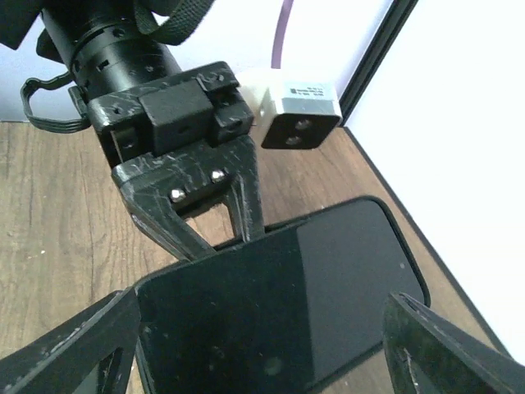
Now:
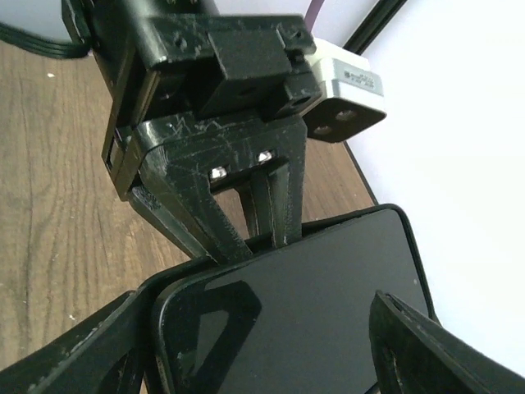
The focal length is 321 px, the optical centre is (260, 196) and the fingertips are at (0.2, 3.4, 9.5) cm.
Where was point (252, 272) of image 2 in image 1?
[212, 266]
